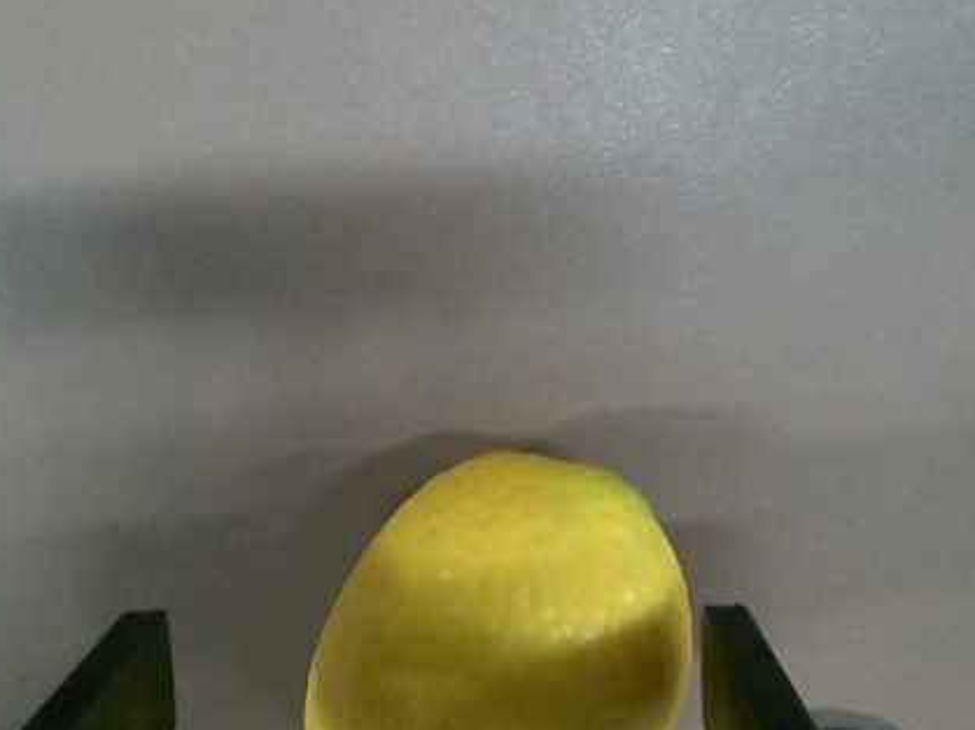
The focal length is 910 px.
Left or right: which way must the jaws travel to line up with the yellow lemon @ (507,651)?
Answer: right
